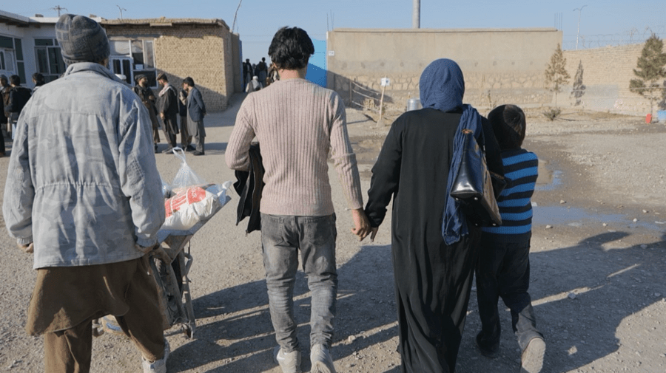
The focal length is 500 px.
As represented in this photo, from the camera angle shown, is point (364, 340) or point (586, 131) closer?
point (364, 340)

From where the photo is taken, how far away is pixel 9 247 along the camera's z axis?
522 cm

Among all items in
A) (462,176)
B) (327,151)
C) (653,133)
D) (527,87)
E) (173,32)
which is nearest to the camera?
(462,176)

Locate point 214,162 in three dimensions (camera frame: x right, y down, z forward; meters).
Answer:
(-2.41, -0.50, 10.23)

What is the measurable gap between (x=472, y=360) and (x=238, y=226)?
3472mm

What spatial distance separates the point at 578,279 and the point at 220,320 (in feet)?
9.68

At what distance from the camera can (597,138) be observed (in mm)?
13094

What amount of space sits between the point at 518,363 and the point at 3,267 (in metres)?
4.48

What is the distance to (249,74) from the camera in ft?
90.3

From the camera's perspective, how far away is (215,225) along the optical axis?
605cm

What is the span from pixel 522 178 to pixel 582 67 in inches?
992

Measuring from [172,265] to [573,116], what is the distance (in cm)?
2112

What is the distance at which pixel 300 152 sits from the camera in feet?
8.97

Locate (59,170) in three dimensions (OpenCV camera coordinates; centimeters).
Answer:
(-121, -7, 223)

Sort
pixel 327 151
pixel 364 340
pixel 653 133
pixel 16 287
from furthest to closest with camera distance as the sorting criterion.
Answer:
pixel 653 133
pixel 16 287
pixel 364 340
pixel 327 151

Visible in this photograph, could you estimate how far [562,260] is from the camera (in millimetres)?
4711

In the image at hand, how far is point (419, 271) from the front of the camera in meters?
2.67

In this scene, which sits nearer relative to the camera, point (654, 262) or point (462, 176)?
point (462, 176)

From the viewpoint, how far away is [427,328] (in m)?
2.70

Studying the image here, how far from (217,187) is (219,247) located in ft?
6.57

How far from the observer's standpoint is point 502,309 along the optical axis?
148 inches

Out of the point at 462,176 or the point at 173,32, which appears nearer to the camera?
the point at 462,176

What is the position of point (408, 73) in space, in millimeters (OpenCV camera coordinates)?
(3754, -5659, 25172)
